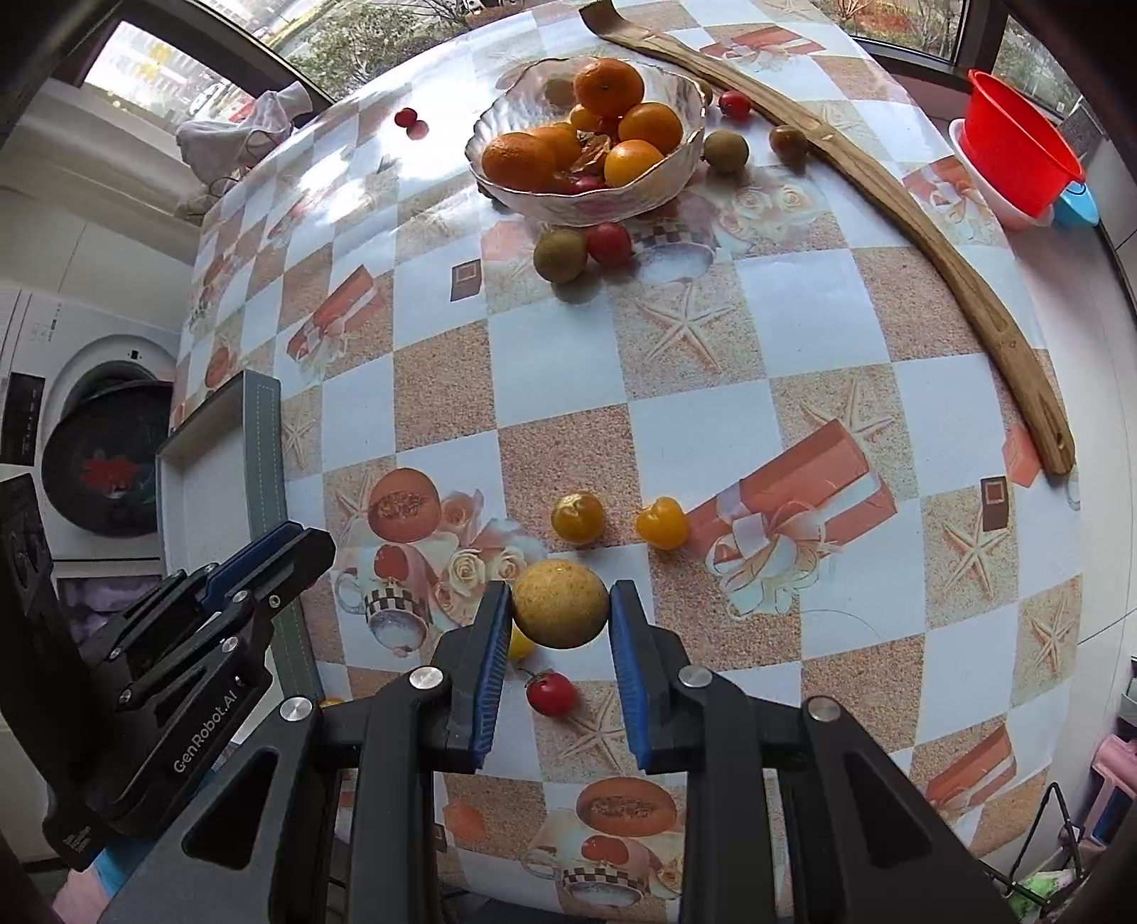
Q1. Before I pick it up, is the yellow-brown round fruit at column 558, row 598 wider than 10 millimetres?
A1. Yes.

